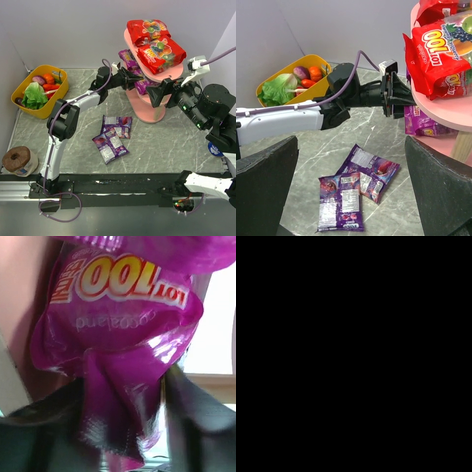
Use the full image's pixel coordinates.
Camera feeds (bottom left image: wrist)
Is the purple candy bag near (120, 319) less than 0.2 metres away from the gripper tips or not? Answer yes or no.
yes

